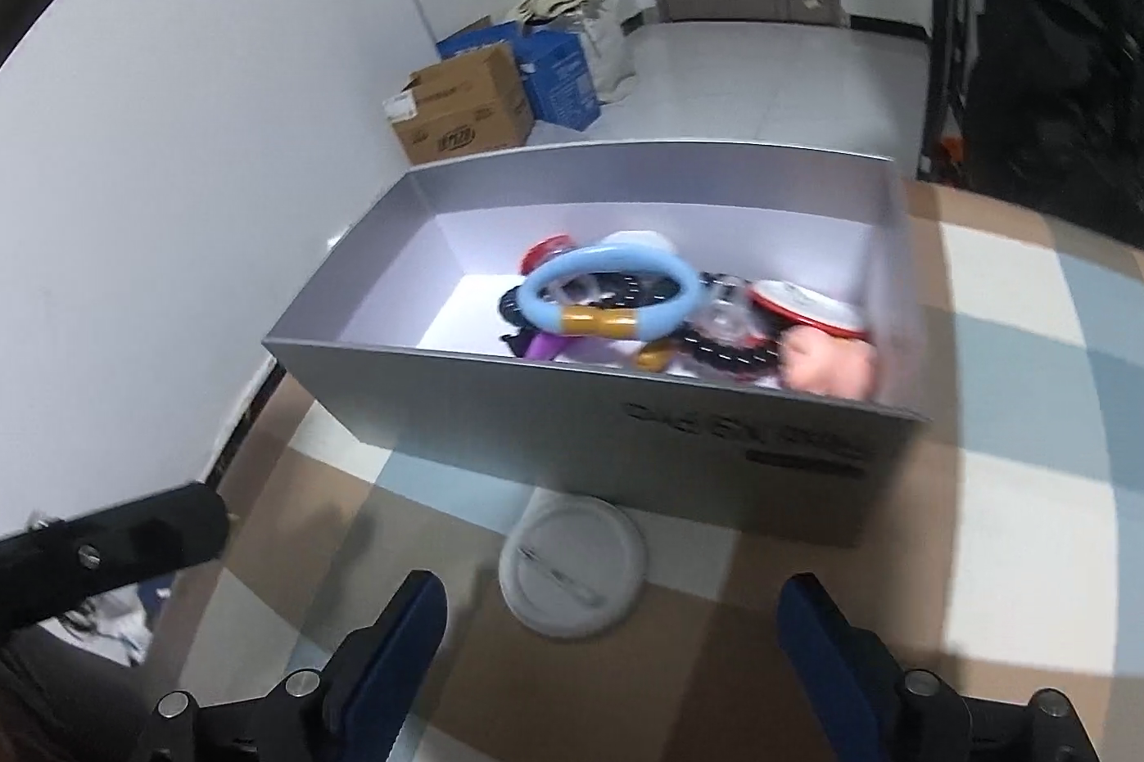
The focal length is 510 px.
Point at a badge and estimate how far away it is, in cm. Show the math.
Pixel: (572, 563)
Opposite edges: (548, 637), (597, 499)
Apparent size = √((597 − 548)² + (637 − 499)²) = 146 px
Physical size ≈ 4.2 cm
Distance from the camera = focal length × physical size / apparent size = 510 × 4.2 / 146 = 14.7 cm
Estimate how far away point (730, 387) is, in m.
0.08
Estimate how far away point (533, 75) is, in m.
0.93
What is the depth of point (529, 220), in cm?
18.2
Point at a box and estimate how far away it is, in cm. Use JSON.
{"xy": [568, 430], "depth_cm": 11.4}
